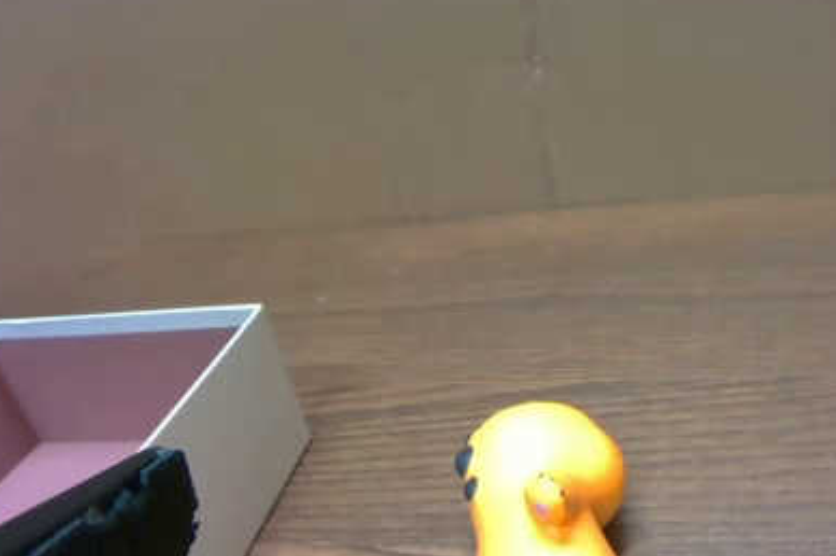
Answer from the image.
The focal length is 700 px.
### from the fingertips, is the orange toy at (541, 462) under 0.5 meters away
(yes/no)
yes

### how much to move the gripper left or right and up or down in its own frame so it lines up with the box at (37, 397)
28.2 centimeters left; 18.6 centimeters down

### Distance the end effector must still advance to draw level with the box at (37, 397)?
25.7 centimeters

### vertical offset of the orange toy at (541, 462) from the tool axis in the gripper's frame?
12.6 centimeters down

